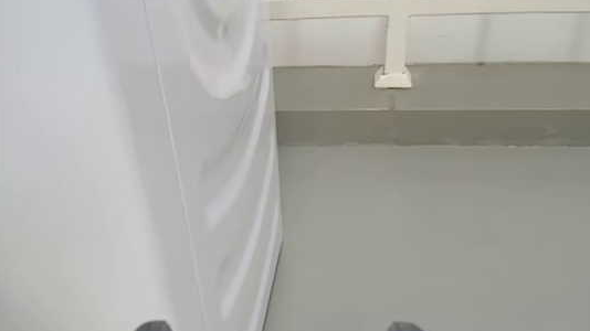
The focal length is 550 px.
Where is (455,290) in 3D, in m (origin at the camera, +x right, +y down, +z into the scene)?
(0.205, 0.161, 0.690)

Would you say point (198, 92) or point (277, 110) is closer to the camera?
point (198, 92)

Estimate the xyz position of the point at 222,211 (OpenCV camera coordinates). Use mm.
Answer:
(-58, 37, 432)

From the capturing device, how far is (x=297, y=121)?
1.030 m

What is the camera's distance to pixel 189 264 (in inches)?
13.78

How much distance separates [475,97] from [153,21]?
856mm

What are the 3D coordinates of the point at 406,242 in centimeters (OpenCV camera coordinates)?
(15.9, 11.2, 78.5)

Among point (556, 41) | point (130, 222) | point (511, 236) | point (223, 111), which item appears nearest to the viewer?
point (130, 222)

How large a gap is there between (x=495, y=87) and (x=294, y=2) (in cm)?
40.8

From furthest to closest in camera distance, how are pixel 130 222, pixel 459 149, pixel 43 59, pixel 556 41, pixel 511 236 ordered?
1. pixel 556 41
2. pixel 459 149
3. pixel 511 236
4. pixel 130 222
5. pixel 43 59

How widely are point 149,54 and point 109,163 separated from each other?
61 millimetres

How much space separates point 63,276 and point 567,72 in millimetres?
1090

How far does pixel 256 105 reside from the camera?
573 mm

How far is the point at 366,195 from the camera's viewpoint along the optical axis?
893 millimetres

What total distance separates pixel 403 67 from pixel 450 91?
9.8 centimetres

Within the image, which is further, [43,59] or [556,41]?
[556,41]

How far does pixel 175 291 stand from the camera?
322 millimetres

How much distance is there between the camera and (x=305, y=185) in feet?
3.045

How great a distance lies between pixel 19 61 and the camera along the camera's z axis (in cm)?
24.7

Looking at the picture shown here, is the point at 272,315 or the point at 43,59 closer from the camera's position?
the point at 43,59

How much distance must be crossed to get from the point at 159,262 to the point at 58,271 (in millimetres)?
65

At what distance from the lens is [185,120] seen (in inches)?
13.36

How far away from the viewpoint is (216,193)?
41.1 centimetres
